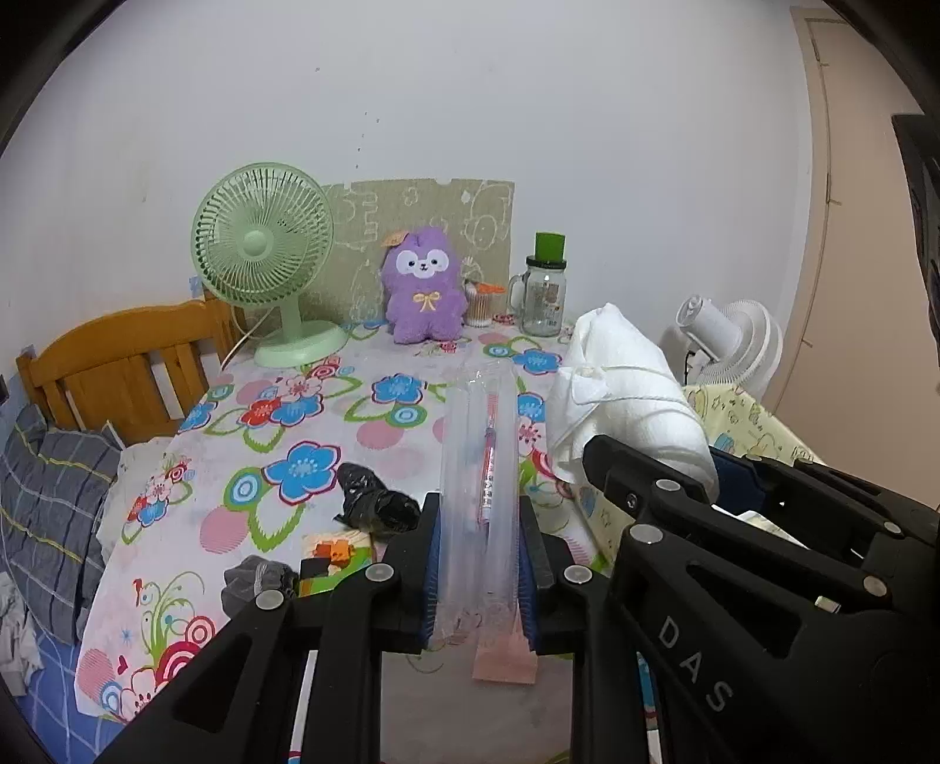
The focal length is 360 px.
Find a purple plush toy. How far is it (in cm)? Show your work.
Location: (420, 288)
Endpoints: (385, 290), (462, 281)
Span in pixels = sqrt((462 - 385)^2 + (290 - 281)^2) = 78 px
Physical span ≈ 13.4 cm
Depth = focal length * physical span / span in pixels = 360 * 13.4 / 78 = 61.8 cm
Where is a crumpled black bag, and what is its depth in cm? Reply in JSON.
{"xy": [376, 500], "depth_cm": 23.2}
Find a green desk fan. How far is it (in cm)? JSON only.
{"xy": [265, 259], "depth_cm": 39.3}
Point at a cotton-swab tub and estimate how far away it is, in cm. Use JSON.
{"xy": [479, 309], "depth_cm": 65.3}
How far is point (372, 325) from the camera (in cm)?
66.6
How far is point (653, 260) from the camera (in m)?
0.743
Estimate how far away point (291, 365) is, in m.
0.524
